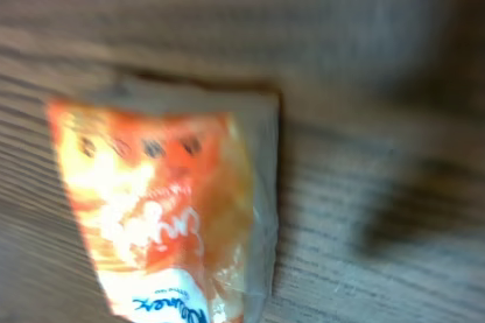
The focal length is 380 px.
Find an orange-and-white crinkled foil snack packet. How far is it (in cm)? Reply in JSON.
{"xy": [167, 146], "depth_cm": 8.0}
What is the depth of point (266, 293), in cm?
11.7
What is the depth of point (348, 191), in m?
0.097
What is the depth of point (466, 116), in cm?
7.7
